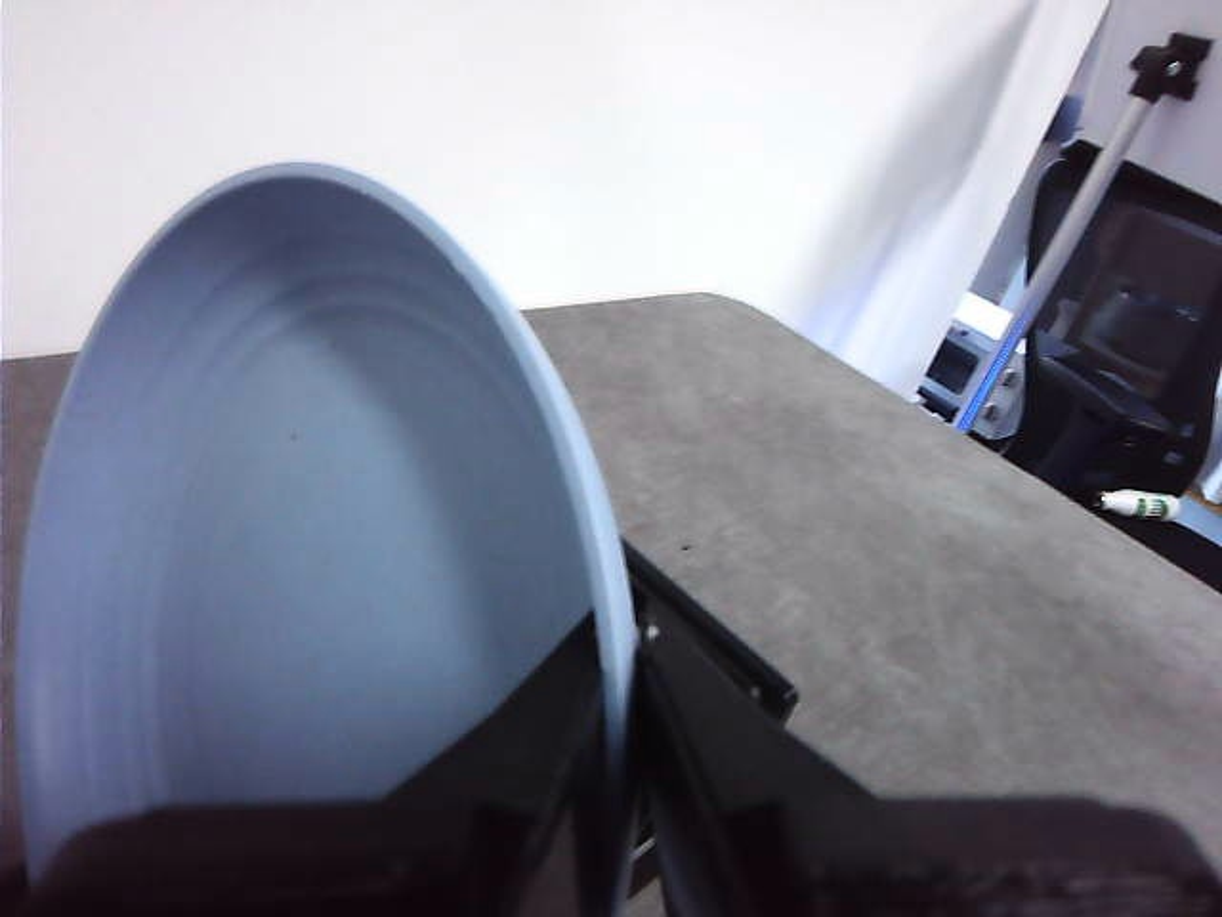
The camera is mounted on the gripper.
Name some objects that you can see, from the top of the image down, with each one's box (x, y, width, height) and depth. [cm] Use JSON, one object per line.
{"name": "metal tripod pole", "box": [955, 32, 256, 400], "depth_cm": 90.8}
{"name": "white green bottle", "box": [1096, 489, 84, 33], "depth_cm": 155.2}

